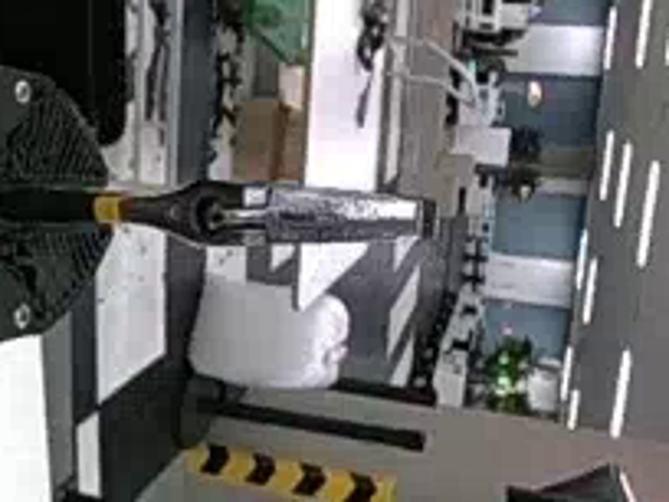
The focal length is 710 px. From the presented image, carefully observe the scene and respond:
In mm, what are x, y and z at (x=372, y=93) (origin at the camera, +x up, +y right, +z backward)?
(374, 89, -1663)

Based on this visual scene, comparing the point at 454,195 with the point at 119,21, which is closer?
the point at 119,21

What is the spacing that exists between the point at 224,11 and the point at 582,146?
10674 millimetres

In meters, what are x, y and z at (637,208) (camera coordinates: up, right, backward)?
(0.561, 3.927, -9.186)

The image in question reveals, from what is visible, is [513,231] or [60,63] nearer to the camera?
[60,63]

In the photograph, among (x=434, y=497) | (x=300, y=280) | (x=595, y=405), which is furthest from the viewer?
(x=595, y=405)

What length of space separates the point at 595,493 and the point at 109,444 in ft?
4.581

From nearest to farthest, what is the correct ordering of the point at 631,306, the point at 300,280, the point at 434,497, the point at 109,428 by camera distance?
the point at 300,280
the point at 109,428
the point at 434,497
the point at 631,306

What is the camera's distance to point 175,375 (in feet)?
8.454

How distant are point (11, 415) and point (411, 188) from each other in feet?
21.511

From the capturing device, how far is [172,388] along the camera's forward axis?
8.435ft

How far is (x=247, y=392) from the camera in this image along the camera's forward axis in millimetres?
3000

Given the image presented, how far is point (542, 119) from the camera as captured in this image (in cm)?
1227.1

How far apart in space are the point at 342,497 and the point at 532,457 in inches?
30.22

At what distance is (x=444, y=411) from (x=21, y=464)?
2596 millimetres

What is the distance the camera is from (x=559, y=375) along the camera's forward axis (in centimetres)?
1218.0

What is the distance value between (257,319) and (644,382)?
6182 mm

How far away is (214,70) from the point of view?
101.39 inches

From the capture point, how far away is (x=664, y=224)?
7470mm

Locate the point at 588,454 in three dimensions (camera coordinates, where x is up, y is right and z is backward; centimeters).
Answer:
(-80.2, 100.6, -287.0)

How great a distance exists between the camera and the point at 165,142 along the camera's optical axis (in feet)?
7.384

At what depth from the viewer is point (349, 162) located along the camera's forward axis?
61.32 inches

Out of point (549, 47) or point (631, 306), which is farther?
point (549, 47)
